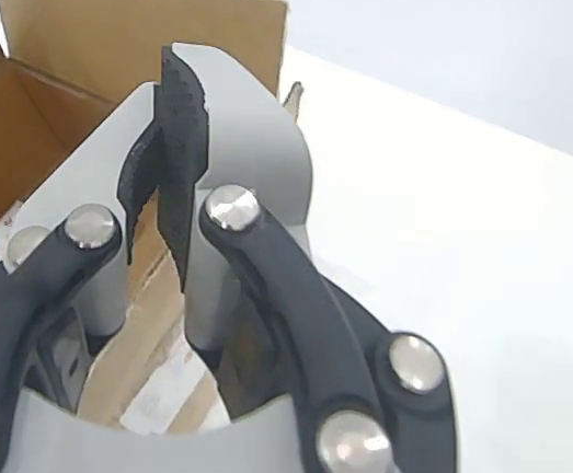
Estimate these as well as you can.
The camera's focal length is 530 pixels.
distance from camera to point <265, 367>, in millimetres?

Approximately 84 mm

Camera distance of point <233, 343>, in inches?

Approximately 3.8 in

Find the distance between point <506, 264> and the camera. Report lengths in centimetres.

Approximately 49.2 cm

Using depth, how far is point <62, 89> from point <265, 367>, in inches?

Approximately 16.7 in

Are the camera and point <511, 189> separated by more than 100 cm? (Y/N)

N

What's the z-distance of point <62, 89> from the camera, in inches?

Approximately 17.0 in

